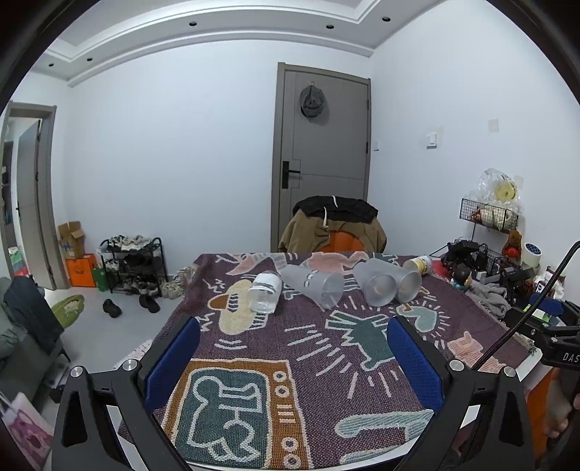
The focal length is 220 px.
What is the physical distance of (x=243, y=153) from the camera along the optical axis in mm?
1695

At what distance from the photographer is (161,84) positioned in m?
1.305

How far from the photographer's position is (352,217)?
1.271m

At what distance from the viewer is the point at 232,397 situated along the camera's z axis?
257mm

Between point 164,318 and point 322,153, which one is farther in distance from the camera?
point 322,153

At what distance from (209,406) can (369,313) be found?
1.252 ft

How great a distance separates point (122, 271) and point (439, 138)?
2.620m

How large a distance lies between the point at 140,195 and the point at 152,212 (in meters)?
0.209

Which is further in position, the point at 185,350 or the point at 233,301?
the point at 233,301

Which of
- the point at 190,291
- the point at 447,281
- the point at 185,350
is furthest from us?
the point at 447,281

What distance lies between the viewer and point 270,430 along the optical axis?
8.43 inches

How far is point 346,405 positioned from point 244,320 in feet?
0.864

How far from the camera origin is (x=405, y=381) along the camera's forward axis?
0.284 metres

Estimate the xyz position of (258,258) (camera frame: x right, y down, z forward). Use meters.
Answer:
(-0.103, 0.021, 0.682)

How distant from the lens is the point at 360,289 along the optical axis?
1.910 feet

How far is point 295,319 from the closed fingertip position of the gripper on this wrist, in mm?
343

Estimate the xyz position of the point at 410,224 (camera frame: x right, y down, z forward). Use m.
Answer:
(0.817, -0.188, 1.377)

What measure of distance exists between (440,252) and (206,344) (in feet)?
4.153

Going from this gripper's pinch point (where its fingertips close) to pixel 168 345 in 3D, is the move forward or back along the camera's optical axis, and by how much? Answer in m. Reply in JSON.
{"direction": "back", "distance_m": 0.053}

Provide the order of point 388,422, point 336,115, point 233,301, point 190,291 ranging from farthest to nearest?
point 336,115 > point 233,301 > point 190,291 > point 388,422

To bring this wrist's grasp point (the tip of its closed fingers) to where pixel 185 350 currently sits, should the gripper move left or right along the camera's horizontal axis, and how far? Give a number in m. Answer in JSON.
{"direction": "left", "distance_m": 0.049}

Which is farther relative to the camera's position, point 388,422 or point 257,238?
point 257,238

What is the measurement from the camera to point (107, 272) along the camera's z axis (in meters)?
1.568

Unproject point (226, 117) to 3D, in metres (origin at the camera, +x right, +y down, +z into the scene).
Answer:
(-0.541, -1.114, 1.561)

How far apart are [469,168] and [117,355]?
2.328m

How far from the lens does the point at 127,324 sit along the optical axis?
1.304m

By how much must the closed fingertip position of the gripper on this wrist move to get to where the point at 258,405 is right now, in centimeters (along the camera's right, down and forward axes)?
(-4.5, 17.6, 12.0)
